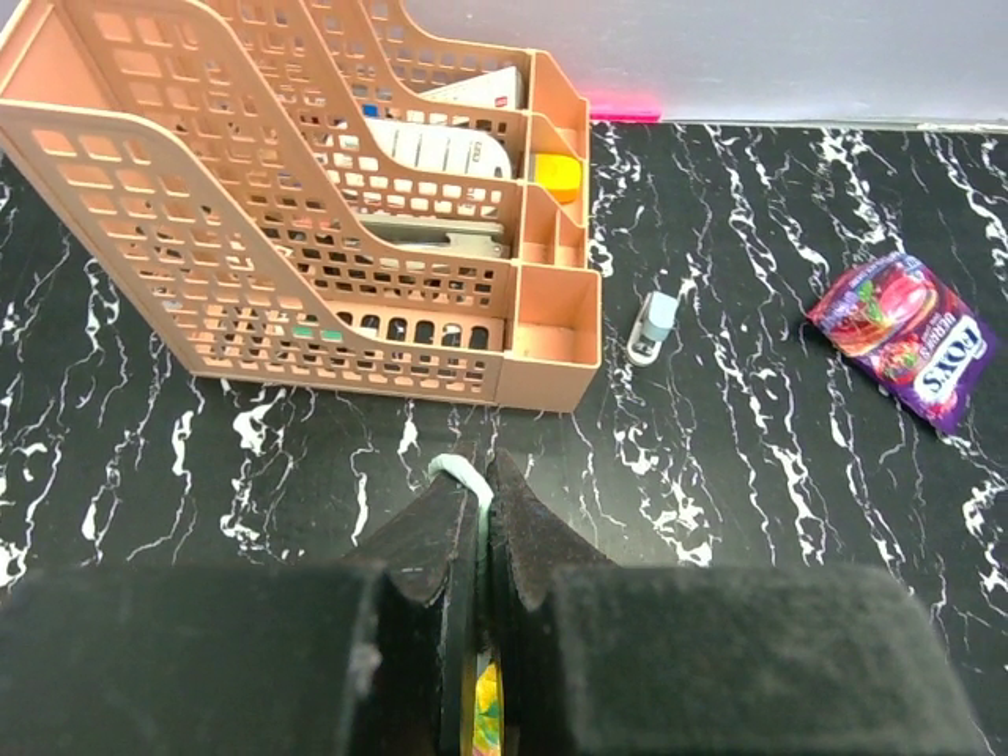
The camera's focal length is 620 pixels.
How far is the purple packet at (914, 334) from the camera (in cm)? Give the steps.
True size: about 15.4 cm
Opposite edges: (842, 275), (973, 383)
Size in the image = sqrt((973 - 842)^2 + (383 - 275)^2) = 170 px
Depth = focal length * true size / size in the image = 620 * 15.4 / 170 = 56.2 cm
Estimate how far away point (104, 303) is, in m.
0.523
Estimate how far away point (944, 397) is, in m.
0.541
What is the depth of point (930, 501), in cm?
51.3
